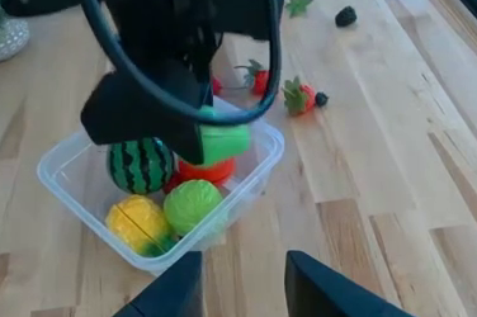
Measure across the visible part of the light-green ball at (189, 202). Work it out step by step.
Real size ≈ 4.8 cm
Edge pixels: (170, 222), (209, 183)
Size in pixels = √((209 - 170)² + (222 - 183)²) = 55 px
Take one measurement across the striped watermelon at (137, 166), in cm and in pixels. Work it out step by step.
Real size ≈ 5.9 cm
Edge pixels: (108, 166), (174, 166)
Size in pixels = 174 - 108 = 66 px
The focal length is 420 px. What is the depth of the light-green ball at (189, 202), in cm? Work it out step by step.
Distance = focal length × real size / size in pixels = 420 × 4.8 / 55 = 36.7 cm
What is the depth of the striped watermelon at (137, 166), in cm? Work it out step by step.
Distance = focal length × real size / size in pixels = 420 × 5.9 / 66 = 37.5 cm
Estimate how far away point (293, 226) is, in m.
0.389
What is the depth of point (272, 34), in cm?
24.6
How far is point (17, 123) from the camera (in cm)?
52.7
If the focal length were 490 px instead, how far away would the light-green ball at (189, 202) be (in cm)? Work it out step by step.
Distance = focal length × real size / size in pixels = 490 × 4.8 / 55 = 42.8 cm
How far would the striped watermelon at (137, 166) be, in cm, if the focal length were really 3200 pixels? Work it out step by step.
Distance = focal length × real size / size in pixels = 3200 × 5.9 / 66 = 286.1 cm
